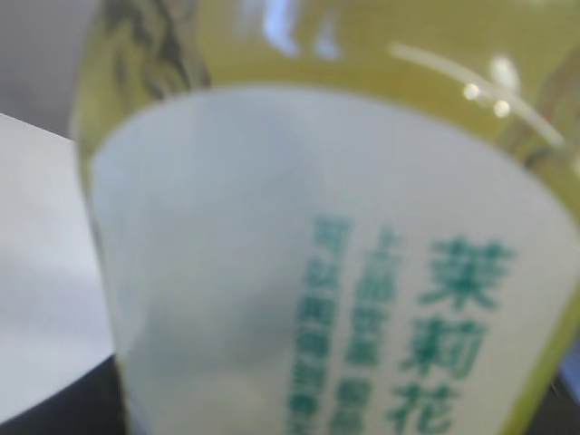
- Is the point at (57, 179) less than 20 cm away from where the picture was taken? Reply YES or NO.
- NO
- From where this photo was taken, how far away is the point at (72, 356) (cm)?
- 39.3 cm
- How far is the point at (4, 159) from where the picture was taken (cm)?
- 56.4 cm
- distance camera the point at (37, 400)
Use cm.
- 35.1 cm
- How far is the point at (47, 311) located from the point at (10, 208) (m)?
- 0.152 m
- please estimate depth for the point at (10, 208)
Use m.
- 0.500 m
